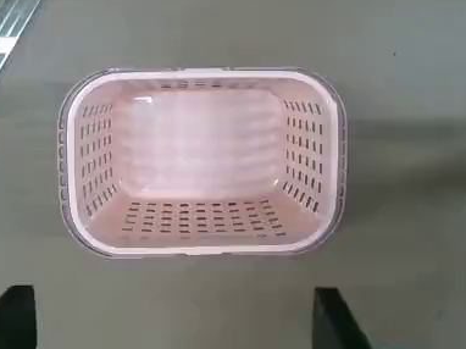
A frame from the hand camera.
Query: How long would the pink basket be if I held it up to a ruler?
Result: 30 cm.
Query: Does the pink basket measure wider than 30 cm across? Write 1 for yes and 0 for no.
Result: 0
